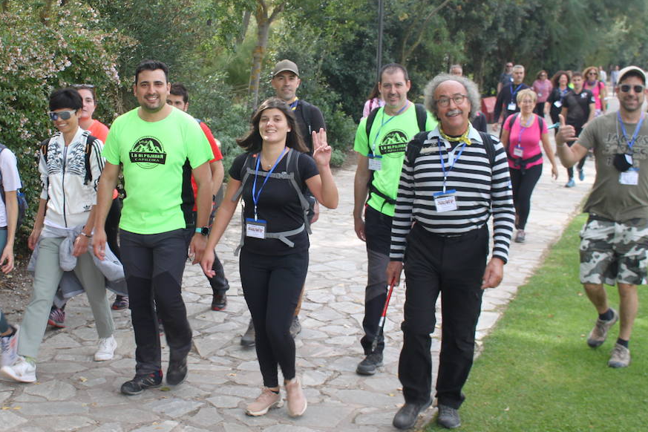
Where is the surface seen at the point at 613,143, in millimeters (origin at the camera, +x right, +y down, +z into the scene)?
(2051, -518, 5949)

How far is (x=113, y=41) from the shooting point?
9.42 m

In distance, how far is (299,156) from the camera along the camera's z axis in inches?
192

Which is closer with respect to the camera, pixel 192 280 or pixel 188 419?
pixel 188 419

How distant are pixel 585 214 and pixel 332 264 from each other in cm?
539

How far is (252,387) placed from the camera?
561 cm

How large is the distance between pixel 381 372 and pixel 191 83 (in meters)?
8.01

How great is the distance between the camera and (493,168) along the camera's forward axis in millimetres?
4726

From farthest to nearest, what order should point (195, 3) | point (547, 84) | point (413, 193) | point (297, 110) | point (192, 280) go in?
point (547, 84) → point (195, 3) → point (192, 280) → point (297, 110) → point (413, 193)

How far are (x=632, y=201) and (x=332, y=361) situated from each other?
243cm

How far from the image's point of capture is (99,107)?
31.5 ft

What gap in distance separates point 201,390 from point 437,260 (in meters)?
1.90

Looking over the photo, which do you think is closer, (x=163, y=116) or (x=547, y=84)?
(x=163, y=116)

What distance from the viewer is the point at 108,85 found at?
9604 mm

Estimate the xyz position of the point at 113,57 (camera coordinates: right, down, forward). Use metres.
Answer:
(-2.45, -1.84, 9.22)

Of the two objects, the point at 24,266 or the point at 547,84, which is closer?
the point at 24,266

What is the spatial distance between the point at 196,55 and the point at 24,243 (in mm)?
5278

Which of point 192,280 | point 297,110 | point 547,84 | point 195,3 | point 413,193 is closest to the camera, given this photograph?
point 413,193

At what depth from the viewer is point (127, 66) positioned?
11125 millimetres

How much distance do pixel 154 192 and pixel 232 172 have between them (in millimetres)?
531

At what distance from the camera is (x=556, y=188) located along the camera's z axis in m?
15.3

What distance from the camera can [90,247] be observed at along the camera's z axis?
223 inches

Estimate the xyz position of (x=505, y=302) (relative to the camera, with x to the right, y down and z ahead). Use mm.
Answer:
(1714, 816, 7908)
